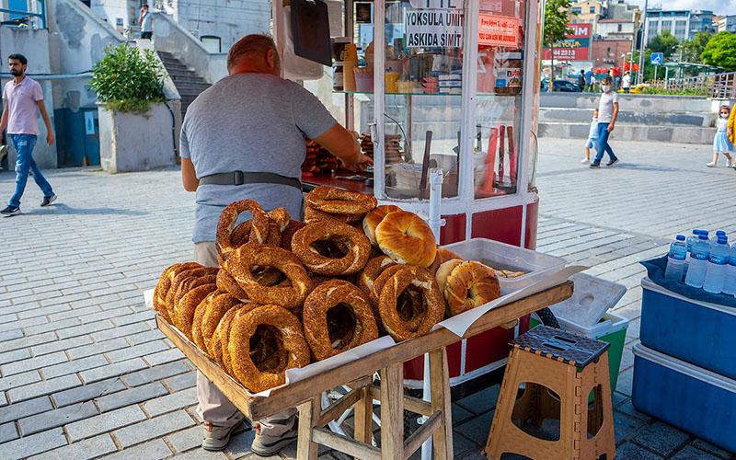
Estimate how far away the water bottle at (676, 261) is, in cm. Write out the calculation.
Opposite edges: (679, 234), (674, 280)
Physical size ≈ 24.7 cm
Size in the image = √((679 − 674)² + (280 − 234)²) = 46 px
Focal length ≈ 610 px
Distance = focal length × physical size ÷ size in the image = 610 × 24.7 ÷ 46 = 327.5 cm
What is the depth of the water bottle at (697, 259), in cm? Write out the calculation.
Opposite edges: (701, 229), (694, 287)
Physical size ≈ 30.0 cm
Size in the image = √((701 − 694)² + (287 − 229)²) = 58 px
Distance = focal length × physical size ÷ size in the image = 610 × 30.0 ÷ 58 = 315.5 cm
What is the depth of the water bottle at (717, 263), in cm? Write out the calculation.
Opposite edges: (722, 233), (712, 293)
Physical size ≈ 30.2 cm
Size in the image = √((722 − 712)² + (293 − 233)²) = 61 px
Distance = focal length × physical size ÷ size in the image = 610 × 30.2 ÷ 61 = 302.0 cm
